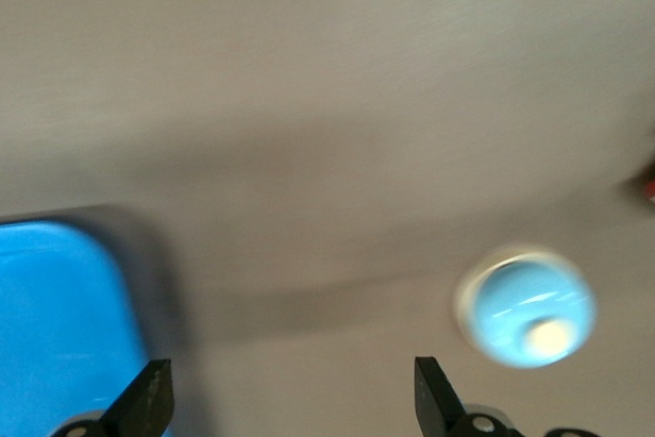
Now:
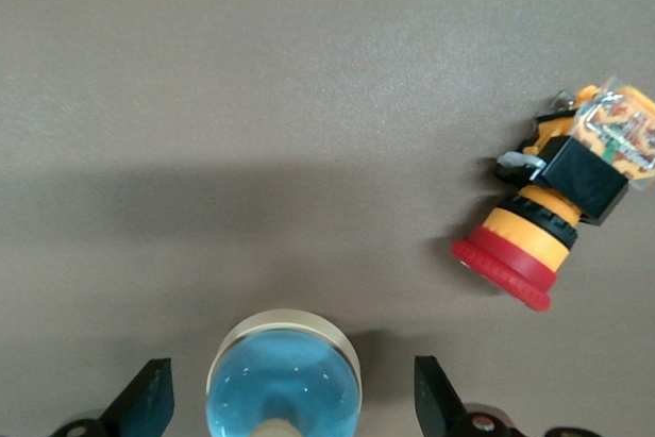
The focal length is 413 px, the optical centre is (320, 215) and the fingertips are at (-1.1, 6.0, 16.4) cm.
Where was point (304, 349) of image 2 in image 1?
[550, 279]
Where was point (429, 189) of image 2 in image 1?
[623, 143]
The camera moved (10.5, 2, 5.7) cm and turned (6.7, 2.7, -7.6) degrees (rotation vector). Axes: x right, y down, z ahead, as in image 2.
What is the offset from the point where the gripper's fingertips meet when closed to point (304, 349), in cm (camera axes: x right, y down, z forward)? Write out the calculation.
In image 1: (550, 279)
Lens distortion: small
Without the rotation = (550, 279) rotated by (-6.7, -2.7, 7.6) degrees = (518, 356)
Parallax in x = 518 - 304 = 214 px
Pixels from centre = 518 - 320 = 198 px
Depth = (focal length * move right - pixels from centre * move ahead) / parallax = (413 * 10.5 - 198 * 5.7) / 214 = (4336.5 - 1128.6) / 214 = 3207.9 / 214 = 15.0 cm
Right of the camera = (x - centre x) * depth / focal length = (304 - 320) * 15.0 / 413 = -0.6 cm
Down from the camera = (y - centre y) * depth / focal length = (349 - 215) * 15.0 / 413 = 4.9 cm
From the fingertips = (right, down, depth) - fingertips = (-0.6, 4.9, 15.0) - (-1.1, 6.0, 16.4) = (0.5, -1.1, -1.4) cm
Would closing now pinch that exact spot? maybe
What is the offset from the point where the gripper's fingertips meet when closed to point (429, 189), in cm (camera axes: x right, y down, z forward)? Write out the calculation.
In image 1: (623, 143)
Lens distortion: small
Without the rotation = (623, 143) rotated by (-6.7, -2.7, 7.6) degrees = (595, 231)
Parallax in x = 595 - 429 = 166 px
Pixels from centre = 595 - 320 = 275 px
Depth = (focal length * move right - pixels from centre * move ahead) / parallax = (413 * 10.5 - 275 * 5.7) / 166 = (4336.5 - 1567.5) / 166 = 2769 / 166 = 16.7 cm
Right of the camera = (x - centre x) * depth / focal length = (429 - 320) * 16.7 / 413 = 4.4 cm
Down from the camera = (y - centre y) * depth / focal length = (189 - 215) * 16.7 / 413 = -1.1 cm
From the fingertips = (right, down, depth) - fingertips = (4.4, -1.1, 16.7) - (-1.1, 6.0, 16.4) = (5.5, -7.1, 0.3) cm
Would closing now pinch that exact spot? no
